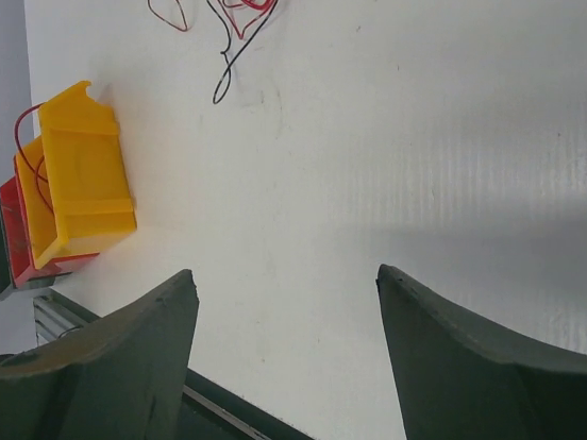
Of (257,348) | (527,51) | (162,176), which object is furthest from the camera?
(162,176)

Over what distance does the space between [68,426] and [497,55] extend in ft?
0.653

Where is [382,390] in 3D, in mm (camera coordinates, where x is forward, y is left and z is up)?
(234, -51, -97)

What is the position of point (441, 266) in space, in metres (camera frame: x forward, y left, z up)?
(0.204, -0.073, -0.023)

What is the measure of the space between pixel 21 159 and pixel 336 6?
0.417m

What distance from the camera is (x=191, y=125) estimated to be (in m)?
0.355

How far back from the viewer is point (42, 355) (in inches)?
2.97

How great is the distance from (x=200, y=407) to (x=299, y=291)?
0.187 meters

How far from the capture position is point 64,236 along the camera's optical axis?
38.6 cm

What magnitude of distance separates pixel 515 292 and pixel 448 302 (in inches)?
3.73

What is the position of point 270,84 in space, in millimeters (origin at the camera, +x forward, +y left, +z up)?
(281, 15, 92)

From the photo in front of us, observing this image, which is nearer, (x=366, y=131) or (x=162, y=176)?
(x=366, y=131)

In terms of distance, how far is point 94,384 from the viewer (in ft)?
0.234

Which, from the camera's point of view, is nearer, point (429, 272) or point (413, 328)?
point (413, 328)

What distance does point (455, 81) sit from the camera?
0.634 ft

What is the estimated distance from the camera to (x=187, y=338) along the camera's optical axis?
0.134 m

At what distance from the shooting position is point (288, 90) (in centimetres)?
27.0

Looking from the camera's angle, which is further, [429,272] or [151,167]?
[151,167]

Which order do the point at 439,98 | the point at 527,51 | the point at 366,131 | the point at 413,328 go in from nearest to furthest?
the point at 413,328, the point at 527,51, the point at 439,98, the point at 366,131

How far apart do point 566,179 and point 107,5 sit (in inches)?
18.92

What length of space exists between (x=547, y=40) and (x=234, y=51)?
20.8 centimetres

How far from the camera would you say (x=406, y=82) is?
211 mm

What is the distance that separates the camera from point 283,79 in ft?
0.895
